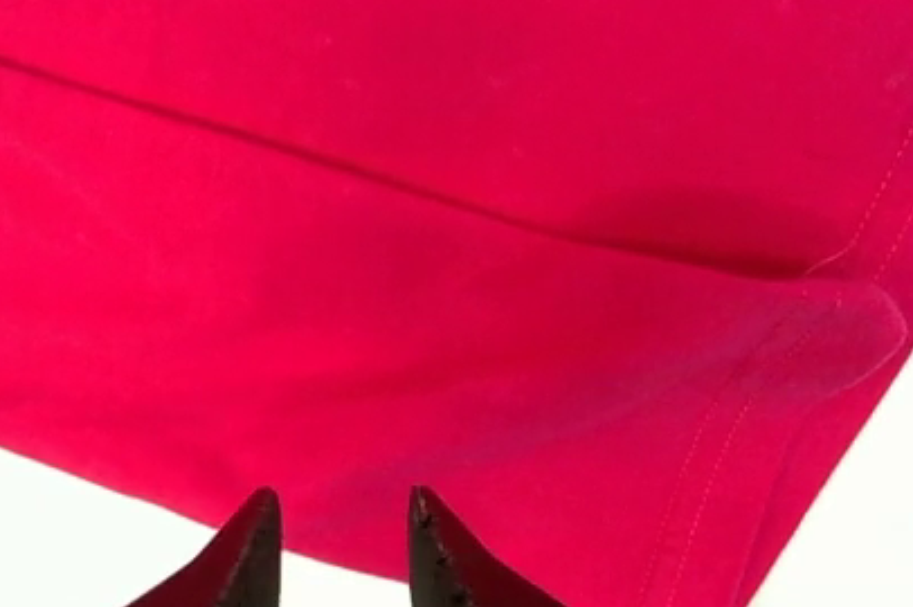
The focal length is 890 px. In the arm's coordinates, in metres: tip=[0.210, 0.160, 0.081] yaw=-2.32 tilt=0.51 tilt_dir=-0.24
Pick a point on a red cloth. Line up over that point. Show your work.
Red cloth: pixel (540, 176)
Going straight down, the gripper lands at: (426, 340)
Gap right in the picture ≈ 0.023 m
Gap up in the picture ≈ 0.039 m
Picture right, in the arm's axes = (cos(yaw), sin(yaw)) = (cos(-2.32), sin(-2.32)) = (-0.681, -0.732)
Picture up, in the arm's axes = (-sin(yaw), cos(yaw)) = (0.732, -0.681)
Move = gap right × picture right + gap up × picture up = 0.023 × (-0.681, -0.732) + 0.039 × (0.732, -0.681) = (0.013, -0.043) m
Goal = tip + move = (0.210, 0.160) + (0.013, -0.043) = (0.223, 0.117) m
Length of the move = √(0.013² + (-0.043)²) = 0.045 m
Lined up before the move (within 0.02 m)? 0.045 ≥ 0.02, so no
